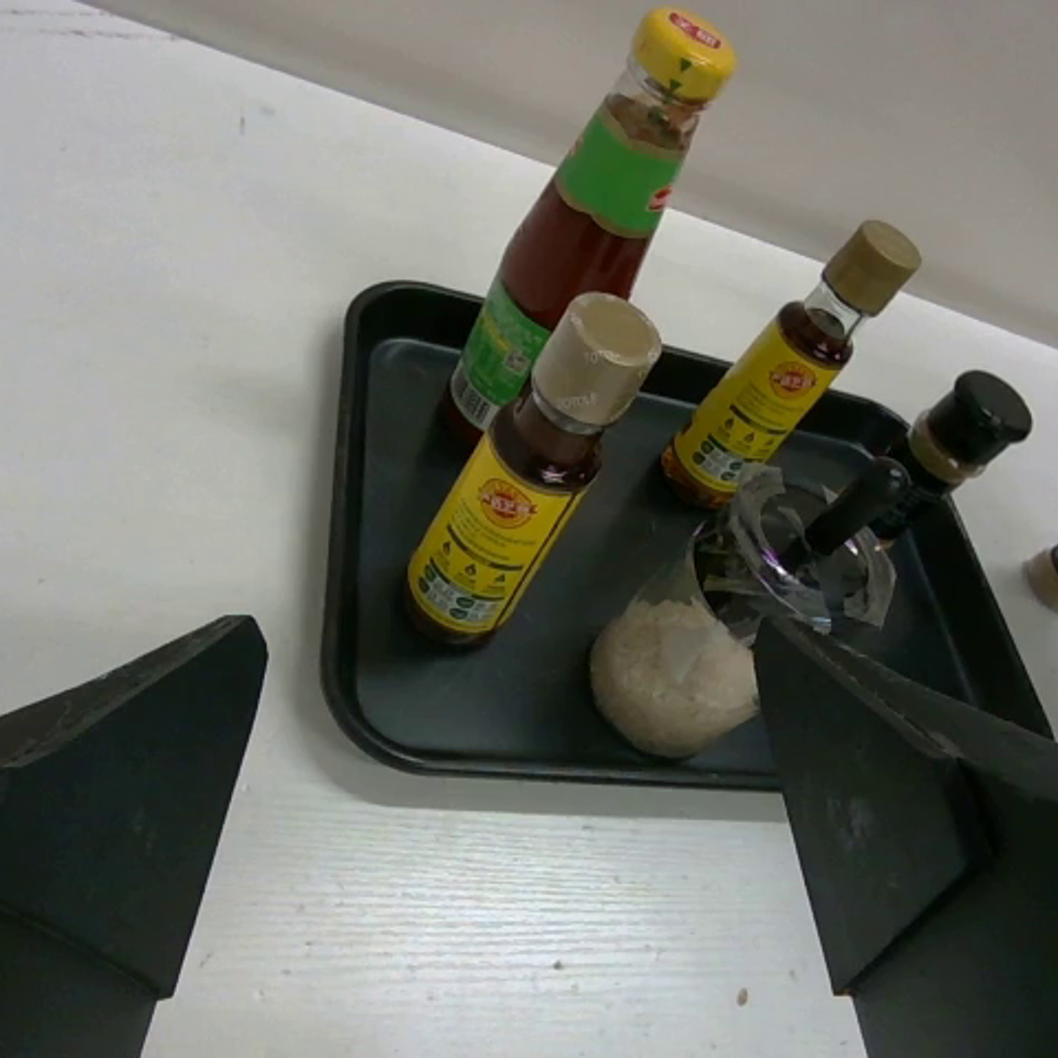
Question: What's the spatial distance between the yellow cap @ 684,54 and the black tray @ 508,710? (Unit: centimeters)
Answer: 23.1 cm

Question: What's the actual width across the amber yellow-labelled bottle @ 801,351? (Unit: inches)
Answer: 1.4 in

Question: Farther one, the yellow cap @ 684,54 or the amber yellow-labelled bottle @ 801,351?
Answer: the amber yellow-labelled bottle

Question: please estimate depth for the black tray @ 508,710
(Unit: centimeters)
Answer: 32.8 cm

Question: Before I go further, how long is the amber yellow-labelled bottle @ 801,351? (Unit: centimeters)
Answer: 15.1 cm

